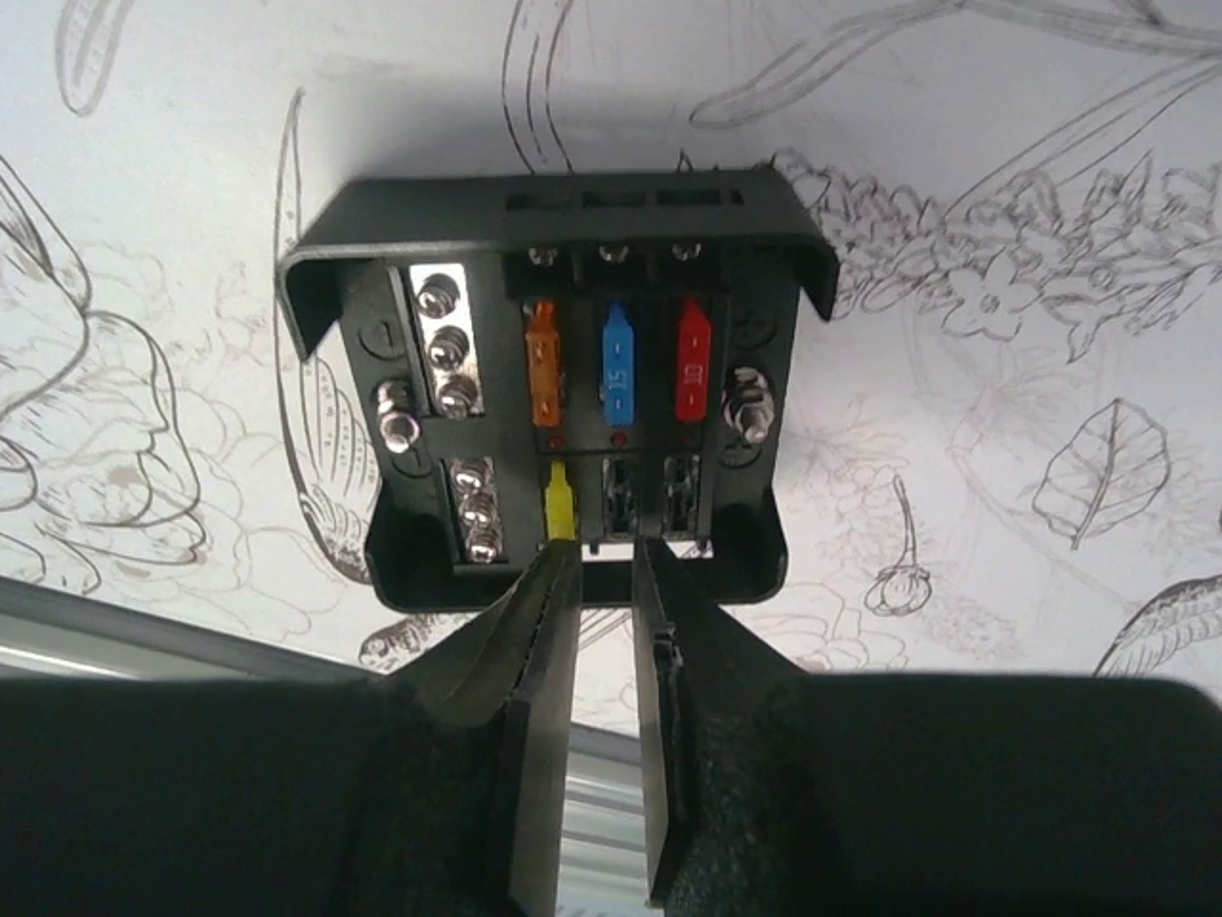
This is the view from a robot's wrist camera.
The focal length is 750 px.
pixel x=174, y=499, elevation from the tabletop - 0 inches
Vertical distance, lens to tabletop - 6 inches
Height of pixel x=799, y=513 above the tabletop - 0 inches
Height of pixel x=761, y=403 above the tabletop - 1 inch
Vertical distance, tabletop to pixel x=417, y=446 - 1 inch
